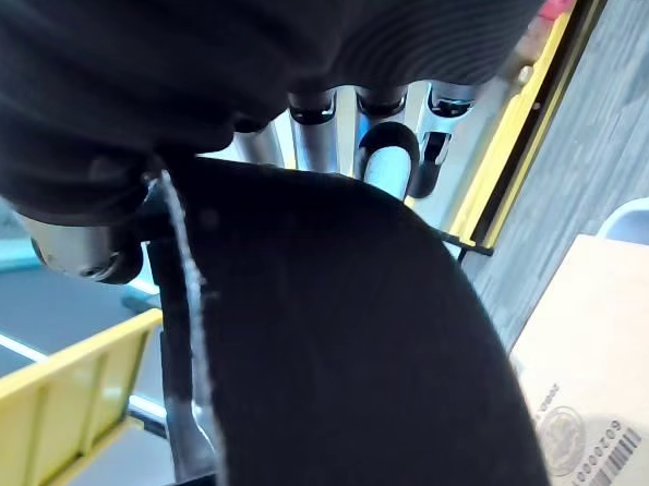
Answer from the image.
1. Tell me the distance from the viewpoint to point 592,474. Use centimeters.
~24.1 centimeters
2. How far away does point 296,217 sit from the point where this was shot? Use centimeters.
~6.7 centimeters
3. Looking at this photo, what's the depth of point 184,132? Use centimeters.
~5.9 centimeters
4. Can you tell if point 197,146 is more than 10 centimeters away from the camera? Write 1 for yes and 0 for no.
0
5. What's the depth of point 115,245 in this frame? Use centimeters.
~9.3 centimeters
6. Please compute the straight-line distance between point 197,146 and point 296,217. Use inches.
~0.9 inches
